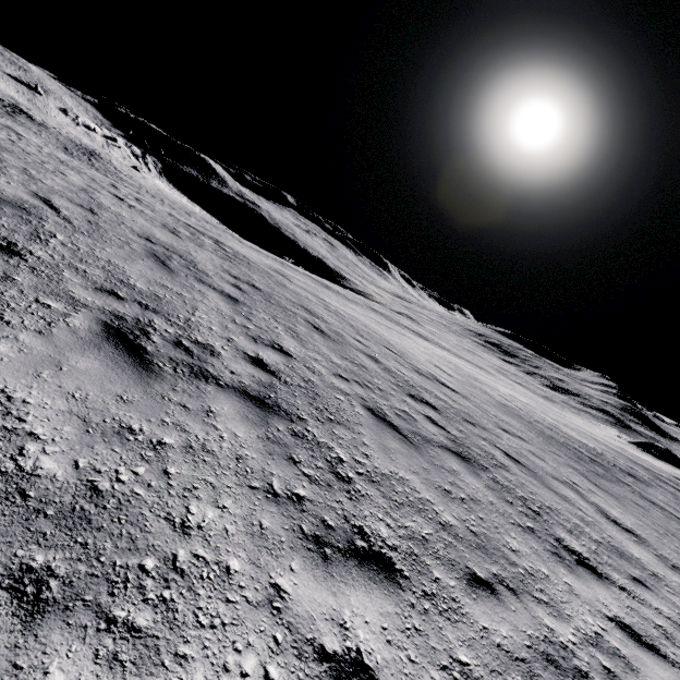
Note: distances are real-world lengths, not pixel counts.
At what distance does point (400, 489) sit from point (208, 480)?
245 centimetres

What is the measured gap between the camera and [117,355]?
149 inches

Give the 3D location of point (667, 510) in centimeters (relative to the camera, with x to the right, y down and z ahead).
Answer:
(1129, 589, 1204)

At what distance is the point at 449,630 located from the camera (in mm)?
2814

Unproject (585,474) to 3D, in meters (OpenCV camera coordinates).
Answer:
(7.49, 4.11, 10.64)

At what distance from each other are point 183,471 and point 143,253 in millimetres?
6077

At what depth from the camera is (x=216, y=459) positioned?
10.5 ft

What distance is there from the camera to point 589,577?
4.89 meters

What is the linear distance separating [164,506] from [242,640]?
1012 mm

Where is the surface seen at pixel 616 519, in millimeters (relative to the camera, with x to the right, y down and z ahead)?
(6358, 4130, 8032)

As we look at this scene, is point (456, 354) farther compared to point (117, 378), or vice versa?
point (456, 354)

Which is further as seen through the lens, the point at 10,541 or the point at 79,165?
the point at 79,165

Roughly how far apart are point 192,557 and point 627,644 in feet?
15.9

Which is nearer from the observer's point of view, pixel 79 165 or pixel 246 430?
pixel 246 430

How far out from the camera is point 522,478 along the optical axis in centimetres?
719

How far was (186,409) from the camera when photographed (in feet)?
11.8

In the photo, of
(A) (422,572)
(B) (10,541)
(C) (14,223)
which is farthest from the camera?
(C) (14,223)

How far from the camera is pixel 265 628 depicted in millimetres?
2129

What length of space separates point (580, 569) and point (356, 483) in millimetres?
3720

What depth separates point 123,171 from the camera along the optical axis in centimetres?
5248

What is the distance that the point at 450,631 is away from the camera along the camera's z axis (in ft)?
9.22

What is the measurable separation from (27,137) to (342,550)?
738 inches

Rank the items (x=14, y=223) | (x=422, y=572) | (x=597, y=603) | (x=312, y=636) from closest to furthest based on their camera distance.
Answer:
(x=312, y=636) < (x=422, y=572) < (x=597, y=603) < (x=14, y=223)
